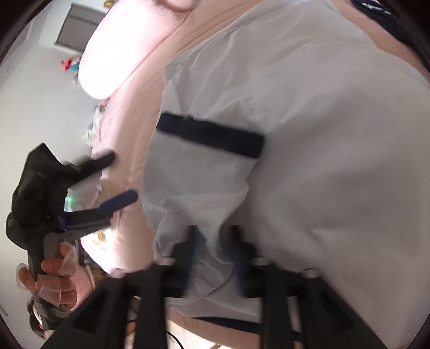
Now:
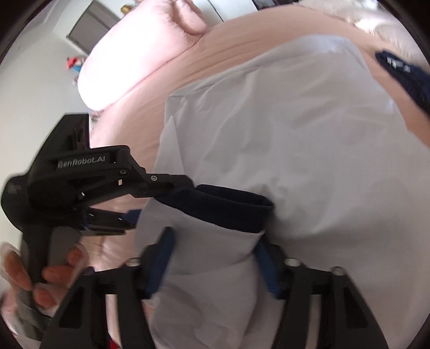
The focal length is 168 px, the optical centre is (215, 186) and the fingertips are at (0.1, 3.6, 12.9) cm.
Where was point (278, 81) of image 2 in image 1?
[254, 34]
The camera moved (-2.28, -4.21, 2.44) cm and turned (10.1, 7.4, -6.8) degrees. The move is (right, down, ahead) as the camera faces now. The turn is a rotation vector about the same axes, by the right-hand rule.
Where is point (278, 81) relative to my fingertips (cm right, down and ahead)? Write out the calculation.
In image 1: (254, 34)
Lens distortion: too large to triangulate
Depth by eye ~ 17.2 cm
Right of the camera ~ 8.0 cm
Down from the camera ~ -13.4 cm
From the fingertips = (right, down, depth) - fingertips = (8.0, -13.4, 17.2) - (0.1, 3.6, 12.9) = (7.9, -17.0, 4.3) cm
Between the fingers? no
